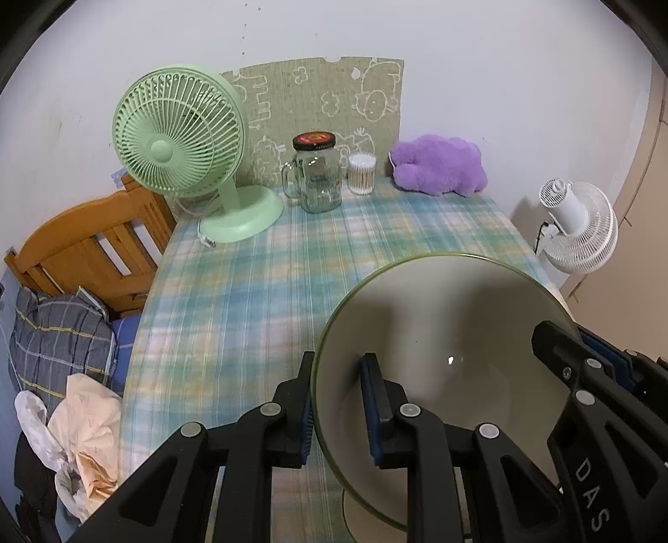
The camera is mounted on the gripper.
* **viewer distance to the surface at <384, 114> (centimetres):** 47.2
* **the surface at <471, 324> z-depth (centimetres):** 12.9
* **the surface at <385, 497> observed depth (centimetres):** 7.0
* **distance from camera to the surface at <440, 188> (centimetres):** 50.0
